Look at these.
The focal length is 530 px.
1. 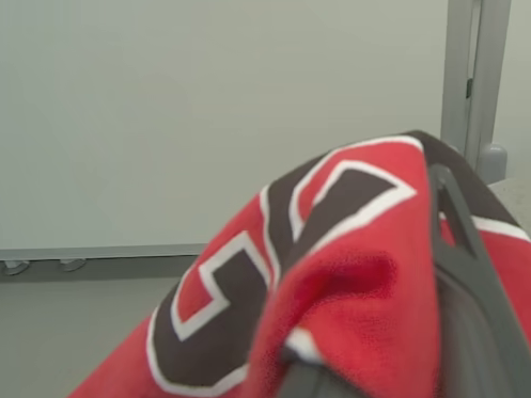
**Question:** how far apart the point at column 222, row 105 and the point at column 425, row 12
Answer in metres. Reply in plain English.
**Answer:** roughly 0.293 metres

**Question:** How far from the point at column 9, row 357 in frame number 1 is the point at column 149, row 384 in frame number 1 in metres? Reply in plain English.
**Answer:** About 0.773 metres.

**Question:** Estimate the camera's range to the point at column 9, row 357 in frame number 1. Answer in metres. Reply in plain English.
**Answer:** I'd estimate 0.821 metres.

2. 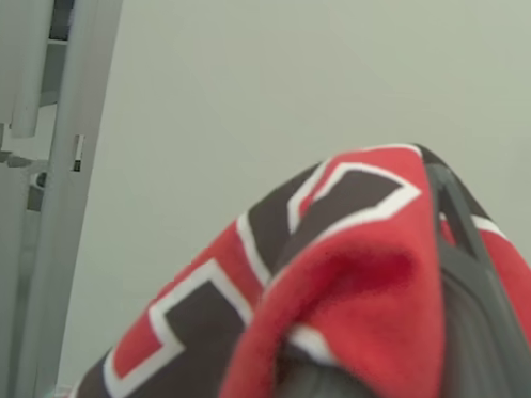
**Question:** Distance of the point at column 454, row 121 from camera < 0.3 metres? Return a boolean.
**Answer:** false

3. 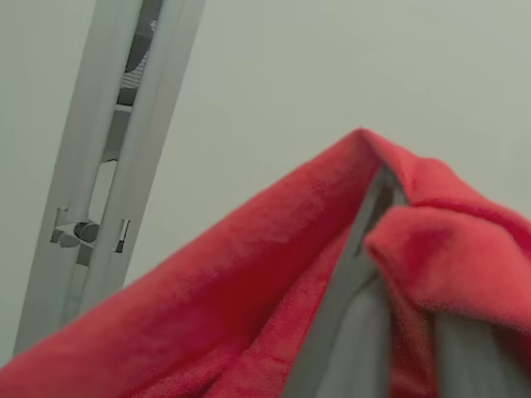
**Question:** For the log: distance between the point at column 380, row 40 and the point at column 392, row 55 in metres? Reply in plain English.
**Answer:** Roughly 0.023 metres.

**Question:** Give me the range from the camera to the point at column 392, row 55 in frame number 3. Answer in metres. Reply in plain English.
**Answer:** It's roughly 0.559 metres from the lens.

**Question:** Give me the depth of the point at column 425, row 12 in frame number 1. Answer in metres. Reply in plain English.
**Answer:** Roughly 0.610 metres from the viewpoint.

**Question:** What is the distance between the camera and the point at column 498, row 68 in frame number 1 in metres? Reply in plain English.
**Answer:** It's roughly 0.634 metres from the lens.

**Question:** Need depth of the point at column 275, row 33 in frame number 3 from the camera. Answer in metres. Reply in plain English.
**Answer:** About 0.532 metres from the camera.

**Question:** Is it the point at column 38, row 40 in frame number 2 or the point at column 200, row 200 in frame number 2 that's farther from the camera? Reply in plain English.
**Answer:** The point at column 200, row 200 in frame number 2.

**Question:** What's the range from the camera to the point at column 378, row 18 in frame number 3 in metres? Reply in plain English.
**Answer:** Roughly 0.542 metres.

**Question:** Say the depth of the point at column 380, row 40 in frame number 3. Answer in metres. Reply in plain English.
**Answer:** 0.551 metres, roughly.

